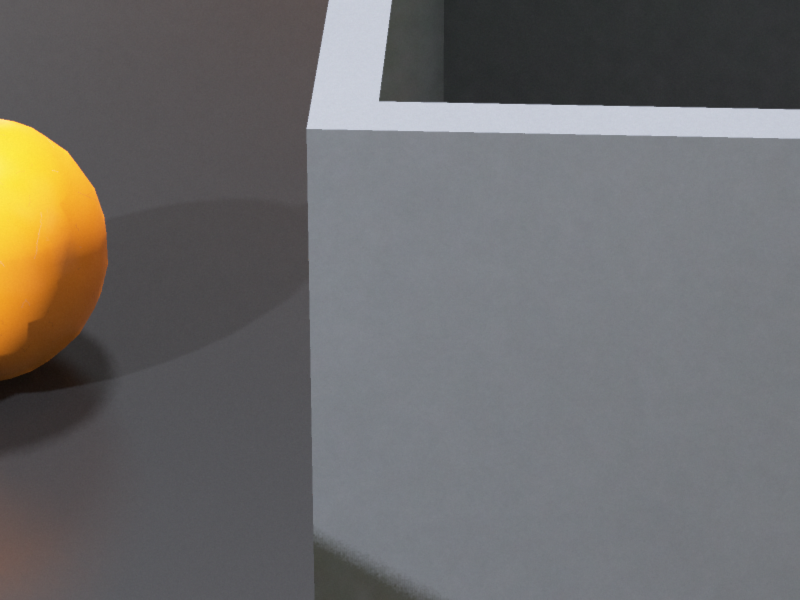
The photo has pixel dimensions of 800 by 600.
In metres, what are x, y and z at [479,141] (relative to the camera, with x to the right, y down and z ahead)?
(0.010, -0.020, 0.393)

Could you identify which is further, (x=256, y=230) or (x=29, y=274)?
(x=256, y=230)

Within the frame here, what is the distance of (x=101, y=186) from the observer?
87.4 cm

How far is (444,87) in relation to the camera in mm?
666

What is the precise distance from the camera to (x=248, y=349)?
0.79 meters

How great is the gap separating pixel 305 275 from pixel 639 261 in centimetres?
43.1

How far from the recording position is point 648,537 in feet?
1.38

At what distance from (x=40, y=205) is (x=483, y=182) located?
36.4 cm

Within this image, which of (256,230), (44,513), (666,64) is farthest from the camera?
(256,230)

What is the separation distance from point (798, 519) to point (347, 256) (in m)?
0.07

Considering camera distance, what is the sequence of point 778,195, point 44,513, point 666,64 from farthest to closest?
point 44,513 → point 666,64 → point 778,195

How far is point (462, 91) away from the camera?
0.67 meters

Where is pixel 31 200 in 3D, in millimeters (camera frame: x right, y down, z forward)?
(-87, -24, 746)

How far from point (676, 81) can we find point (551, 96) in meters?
0.03

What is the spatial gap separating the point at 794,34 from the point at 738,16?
1.2cm

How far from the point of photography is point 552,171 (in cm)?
39.5

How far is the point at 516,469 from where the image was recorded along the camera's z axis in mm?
416

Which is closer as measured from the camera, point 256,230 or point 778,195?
point 778,195

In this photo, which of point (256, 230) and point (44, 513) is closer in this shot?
point (44, 513)

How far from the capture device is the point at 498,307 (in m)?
0.40

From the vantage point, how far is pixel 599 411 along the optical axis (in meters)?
0.41

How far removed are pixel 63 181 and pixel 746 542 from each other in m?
0.36

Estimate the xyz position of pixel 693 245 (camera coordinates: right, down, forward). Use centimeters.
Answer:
(3.7, -0.7, 39.9)
